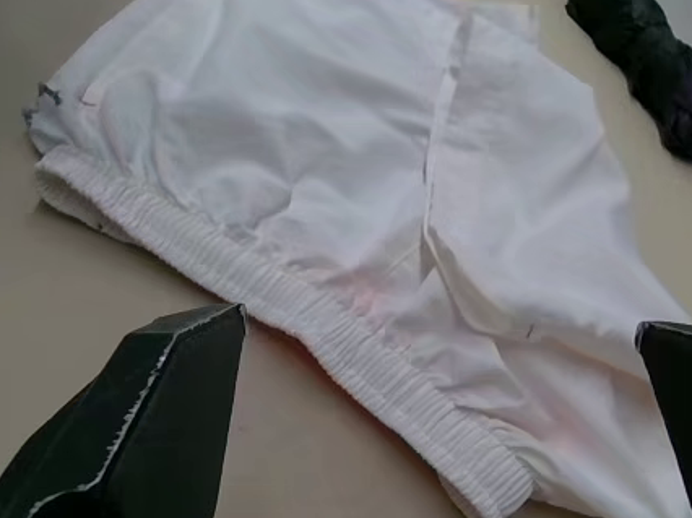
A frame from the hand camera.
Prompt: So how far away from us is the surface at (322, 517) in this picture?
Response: 21.4 cm

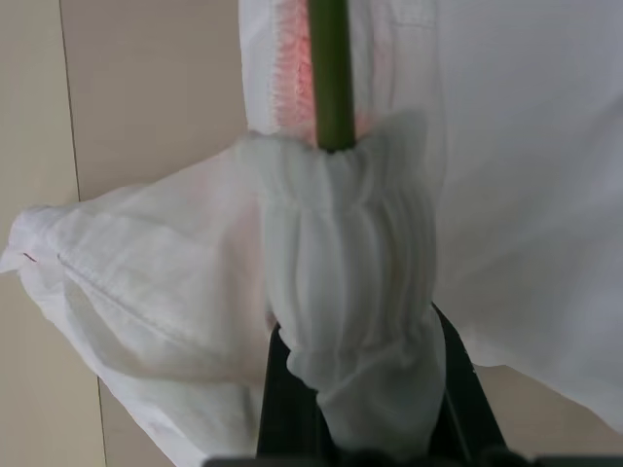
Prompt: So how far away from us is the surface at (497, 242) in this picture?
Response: 11.4 cm

